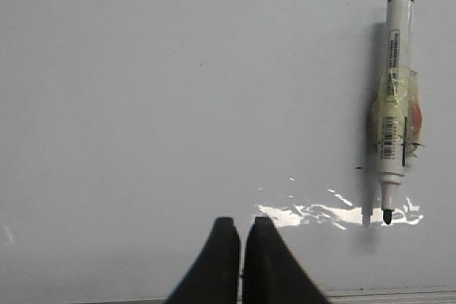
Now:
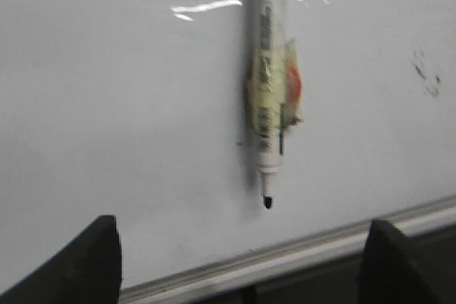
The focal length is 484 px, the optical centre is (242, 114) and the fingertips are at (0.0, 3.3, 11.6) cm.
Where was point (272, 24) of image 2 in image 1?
[399, 46]
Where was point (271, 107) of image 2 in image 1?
[396, 116]
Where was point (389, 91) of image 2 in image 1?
out of view
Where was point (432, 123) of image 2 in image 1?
out of view
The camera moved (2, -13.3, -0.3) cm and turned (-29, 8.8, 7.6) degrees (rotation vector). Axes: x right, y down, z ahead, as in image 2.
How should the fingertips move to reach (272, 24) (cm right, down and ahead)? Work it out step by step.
Match in image 1: (399, 46)
Lens distortion: small
Without the rotation = (399, 46) rotated by (29, -8.8, -7.6) degrees = (316, -262)
Parallax in y = -262 - 24 = -286 px
Pixels from centre = -262 - 114 = -376 px
Depth = (focal length * move down - pixels from centre * move ahead) / parallax = (484 * (-13.3) - (-376) * (-0.3)) / (-286) = (-6437.2 - 112.8) / (-286) = -6550 / (-286) = 22.9 cm
Right of the camera = (x - centre x) * depth / focal length = (272 - 242) * 22.9 / 484 = 1.4 cm
Down from the camera = (y - centre y) * depth / focal length = (24 - 114) * 22.9 / 484 = -4.3 cm
From the fingertips = (right, down, depth) - fingertips = (1.4, -4.3, 22.9) - (0.0, 3.3, 11.6) = (1.4, -7.6, 11.3) cm
Between the fingers? no
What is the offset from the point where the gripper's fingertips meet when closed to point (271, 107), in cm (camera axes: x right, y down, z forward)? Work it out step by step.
Match in image 1: (396, 116)
Lens distortion: small
Without the rotation = (396, 116) rotated by (29, -8.8, -7.6) degrees = (314, -165)
Parallax in y = -165 - 107 = -272 px
Pixels from centre = -165 - 114 = -279 px
Depth = (focal length * move down - pixels from centre * move ahead) / parallax = (484 * (-13.3) - (-279) * (-0.3)) / (-272) = (-6437.2 - 83.7) / (-272) = -6520.9 / (-272) = 24.0 cm
Right of the camera = (x - centre x) * depth / focal length = (271 - 242) * 24.0 / 484 = 1.4 cm
Down from the camera = (y - centre y) * depth / focal length = (107 - 114) * 24.0 / 484 = -0.3 cm
From the fingertips = (right, down, depth) - fingertips = (1.4, -0.3, 24.0) - (0.0, 3.3, 11.6) = (1.4, -3.6, 12.4) cm
Between the fingers? no
